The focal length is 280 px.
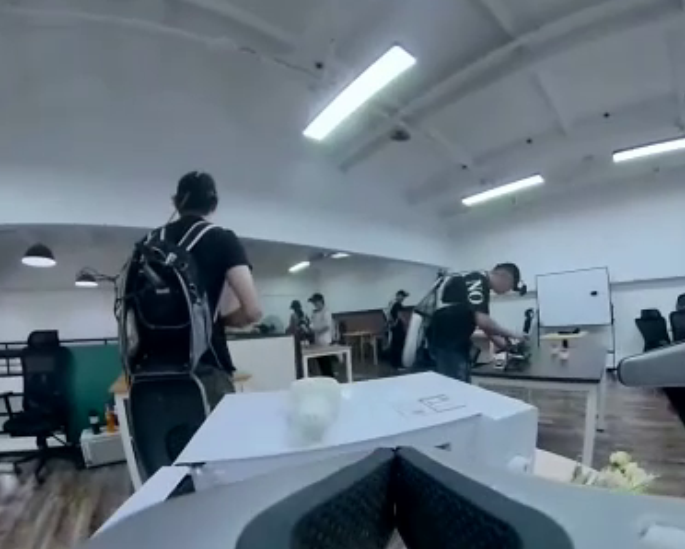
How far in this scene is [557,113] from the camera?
8.255 feet

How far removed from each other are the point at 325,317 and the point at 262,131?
9.604 ft

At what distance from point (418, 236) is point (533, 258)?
7.148 ft

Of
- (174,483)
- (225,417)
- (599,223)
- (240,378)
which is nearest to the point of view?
(174,483)

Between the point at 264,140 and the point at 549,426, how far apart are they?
4.673 metres

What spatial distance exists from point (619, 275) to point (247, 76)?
574.5cm

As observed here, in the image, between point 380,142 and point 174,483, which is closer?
point 174,483

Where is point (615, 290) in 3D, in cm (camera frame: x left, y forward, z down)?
(-423.9, 309.7, 12.6)

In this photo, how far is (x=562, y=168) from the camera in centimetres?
350.2

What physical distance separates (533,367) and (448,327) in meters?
0.650

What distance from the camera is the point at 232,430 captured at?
1.075 feet

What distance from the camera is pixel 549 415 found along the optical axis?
7.120 feet

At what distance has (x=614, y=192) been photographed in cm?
316.8

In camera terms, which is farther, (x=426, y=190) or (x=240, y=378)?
(x=426, y=190)

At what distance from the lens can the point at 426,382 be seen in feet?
1.648

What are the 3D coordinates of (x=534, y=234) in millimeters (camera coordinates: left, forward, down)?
(-3423, 4286, -807)

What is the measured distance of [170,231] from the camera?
1.072 meters

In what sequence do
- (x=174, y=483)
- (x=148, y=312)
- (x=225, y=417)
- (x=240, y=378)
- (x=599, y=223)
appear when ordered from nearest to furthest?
(x=174, y=483)
(x=225, y=417)
(x=148, y=312)
(x=240, y=378)
(x=599, y=223)

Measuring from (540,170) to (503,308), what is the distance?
103.22 inches

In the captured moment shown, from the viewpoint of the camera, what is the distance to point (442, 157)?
3.984 metres

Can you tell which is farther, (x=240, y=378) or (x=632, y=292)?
(x=632, y=292)

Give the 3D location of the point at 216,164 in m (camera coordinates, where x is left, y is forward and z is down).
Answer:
(1.511, 3.211, -1.305)

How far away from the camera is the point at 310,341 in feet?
14.931
